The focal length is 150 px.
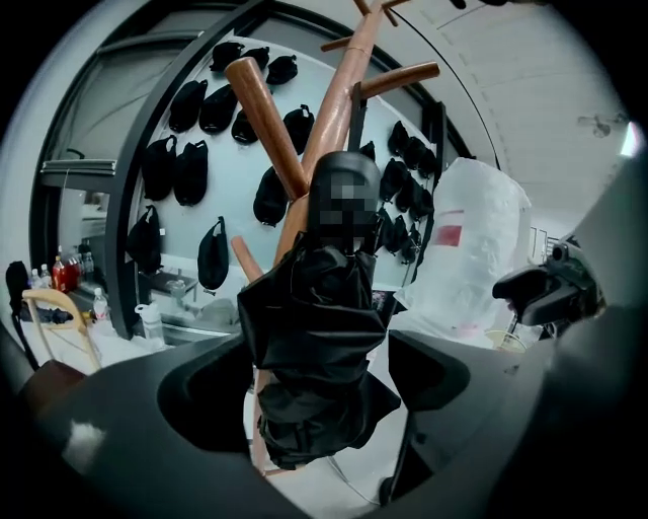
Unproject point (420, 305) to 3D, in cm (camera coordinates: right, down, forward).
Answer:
(28.3, 13.6, 39.5)

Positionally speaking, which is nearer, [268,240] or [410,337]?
[410,337]

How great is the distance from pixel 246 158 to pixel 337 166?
2.149 ft

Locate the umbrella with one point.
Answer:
[315,355]

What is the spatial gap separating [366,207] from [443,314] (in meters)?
0.412

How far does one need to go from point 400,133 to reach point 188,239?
1278 millimetres

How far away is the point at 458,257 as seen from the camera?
1.007 feet

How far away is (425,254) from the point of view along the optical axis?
0.412 metres

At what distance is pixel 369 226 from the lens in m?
0.091

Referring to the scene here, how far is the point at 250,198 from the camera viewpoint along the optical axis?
572mm

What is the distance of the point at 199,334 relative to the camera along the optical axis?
595 millimetres

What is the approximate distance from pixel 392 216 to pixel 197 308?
1309mm

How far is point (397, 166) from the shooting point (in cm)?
72.7

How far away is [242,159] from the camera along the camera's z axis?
52.0 centimetres

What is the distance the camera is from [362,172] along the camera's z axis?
85 millimetres

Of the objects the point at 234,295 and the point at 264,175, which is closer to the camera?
the point at 264,175

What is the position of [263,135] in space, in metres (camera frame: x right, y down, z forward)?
(-0.035, -0.071, 0.070)

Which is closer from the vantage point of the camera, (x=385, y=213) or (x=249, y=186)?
(x=249, y=186)
